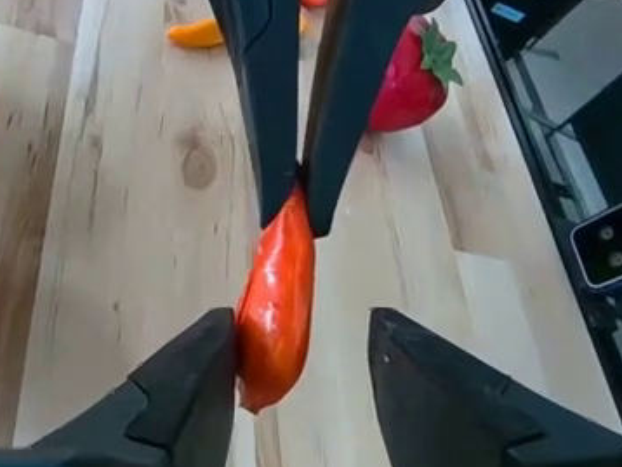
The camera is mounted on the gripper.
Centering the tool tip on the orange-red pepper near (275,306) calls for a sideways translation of 0.007 metres left.
